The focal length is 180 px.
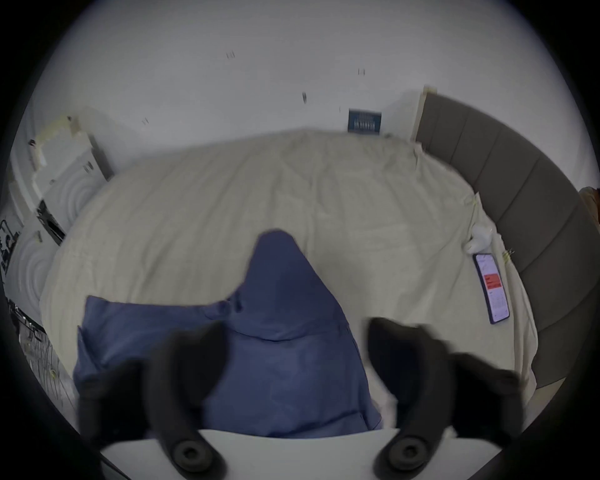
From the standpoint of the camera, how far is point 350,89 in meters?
0.624

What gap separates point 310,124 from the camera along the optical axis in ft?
2.562

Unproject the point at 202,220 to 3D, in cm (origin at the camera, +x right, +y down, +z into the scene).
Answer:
(-22.7, -4.6, 37.1)

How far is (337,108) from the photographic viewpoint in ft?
2.329

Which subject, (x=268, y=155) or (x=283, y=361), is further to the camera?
(x=268, y=155)

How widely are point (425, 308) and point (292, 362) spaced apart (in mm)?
219

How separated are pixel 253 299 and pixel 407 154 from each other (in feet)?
2.319

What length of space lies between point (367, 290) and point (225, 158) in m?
0.651

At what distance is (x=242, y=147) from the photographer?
65.9cm

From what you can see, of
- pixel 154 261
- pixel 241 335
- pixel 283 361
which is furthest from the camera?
pixel 154 261

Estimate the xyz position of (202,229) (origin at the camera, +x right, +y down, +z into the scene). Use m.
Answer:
(-0.214, -0.024, 0.354)

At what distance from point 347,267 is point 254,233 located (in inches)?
7.28

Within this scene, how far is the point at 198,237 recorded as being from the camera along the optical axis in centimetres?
34.1

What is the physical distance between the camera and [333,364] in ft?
0.580

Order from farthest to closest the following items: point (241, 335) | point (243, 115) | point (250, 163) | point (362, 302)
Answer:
point (243, 115) → point (250, 163) → point (362, 302) → point (241, 335)

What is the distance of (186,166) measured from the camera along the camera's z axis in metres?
0.597

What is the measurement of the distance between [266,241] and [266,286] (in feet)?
0.296

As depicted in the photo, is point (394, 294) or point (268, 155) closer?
point (394, 294)

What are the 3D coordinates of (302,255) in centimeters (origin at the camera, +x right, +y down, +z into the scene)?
(0.4, 2.4, 29.3)

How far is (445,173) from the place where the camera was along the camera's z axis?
44.4cm

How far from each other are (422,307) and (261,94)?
0.994 metres

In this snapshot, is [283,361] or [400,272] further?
[400,272]

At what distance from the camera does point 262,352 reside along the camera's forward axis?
0.194 m
